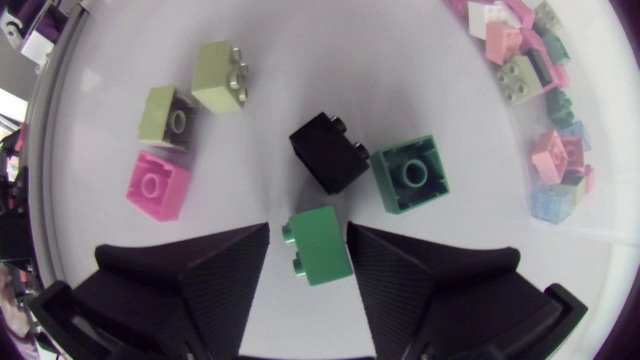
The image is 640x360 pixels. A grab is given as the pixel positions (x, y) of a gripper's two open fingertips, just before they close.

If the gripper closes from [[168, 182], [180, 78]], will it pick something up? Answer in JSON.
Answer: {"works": true}

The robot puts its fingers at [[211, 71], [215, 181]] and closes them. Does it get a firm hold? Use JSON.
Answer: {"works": false, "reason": "slips"}

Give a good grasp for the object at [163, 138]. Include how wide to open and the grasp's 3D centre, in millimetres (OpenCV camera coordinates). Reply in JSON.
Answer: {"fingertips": [[160, 173], [199, 80]], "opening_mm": 63, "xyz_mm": [-81, -26, 121]}

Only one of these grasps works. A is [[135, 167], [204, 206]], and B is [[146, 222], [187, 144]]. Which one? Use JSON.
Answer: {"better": "A", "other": "blocked"}

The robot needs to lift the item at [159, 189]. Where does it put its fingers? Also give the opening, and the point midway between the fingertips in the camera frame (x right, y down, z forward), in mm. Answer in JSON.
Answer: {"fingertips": [[127, 174], [206, 230]], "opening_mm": 75, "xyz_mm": [-92, 19, 117]}

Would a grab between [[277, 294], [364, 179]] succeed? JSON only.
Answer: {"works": false, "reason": "blocked"}

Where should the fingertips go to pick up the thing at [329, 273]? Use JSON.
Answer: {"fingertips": [[270, 250], [358, 226]]}

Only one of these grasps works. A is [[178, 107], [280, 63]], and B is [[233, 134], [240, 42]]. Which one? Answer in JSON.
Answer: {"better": "B", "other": "blocked"}

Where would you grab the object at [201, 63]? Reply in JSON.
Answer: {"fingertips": [[232, 138], [239, 39]]}

